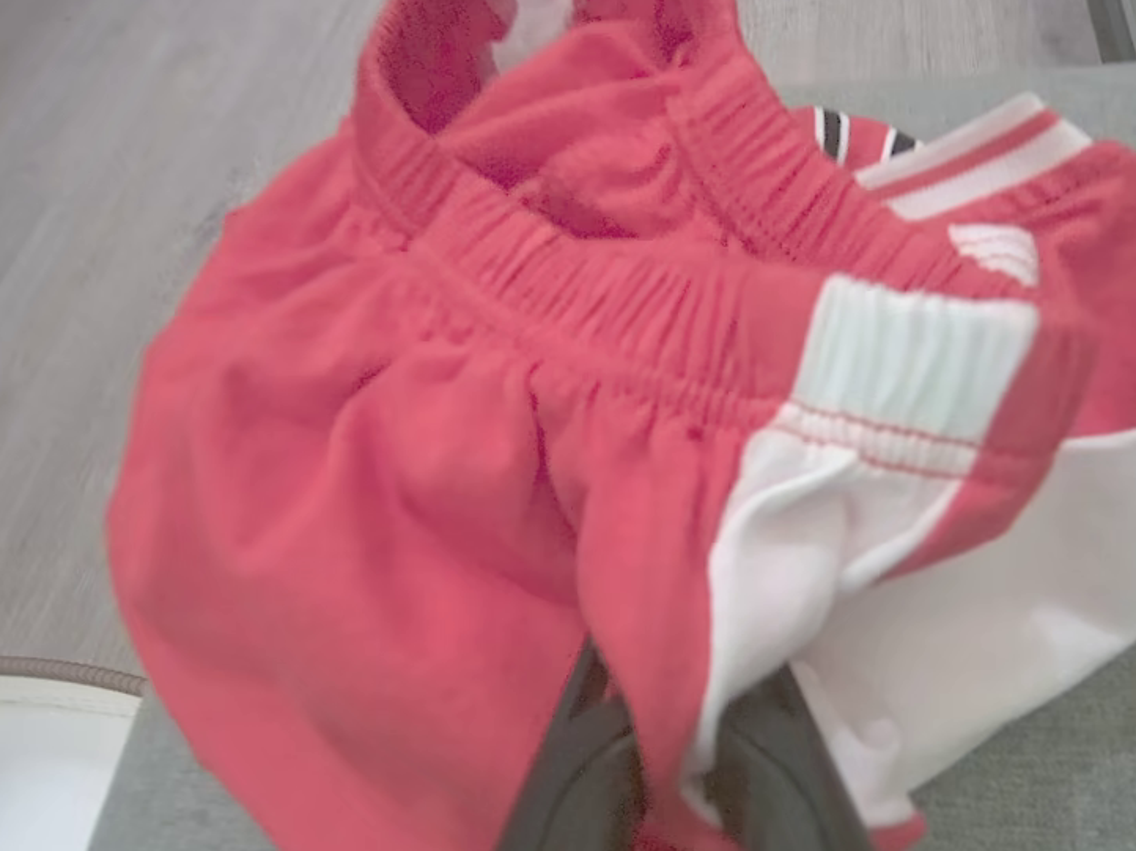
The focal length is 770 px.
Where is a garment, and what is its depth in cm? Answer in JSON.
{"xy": [611, 376], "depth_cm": 10.5}
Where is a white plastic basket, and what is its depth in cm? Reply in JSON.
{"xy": [44, 711], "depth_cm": 45.0}
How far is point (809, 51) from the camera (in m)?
0.827
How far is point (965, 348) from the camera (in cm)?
8.6
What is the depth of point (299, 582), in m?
0.113
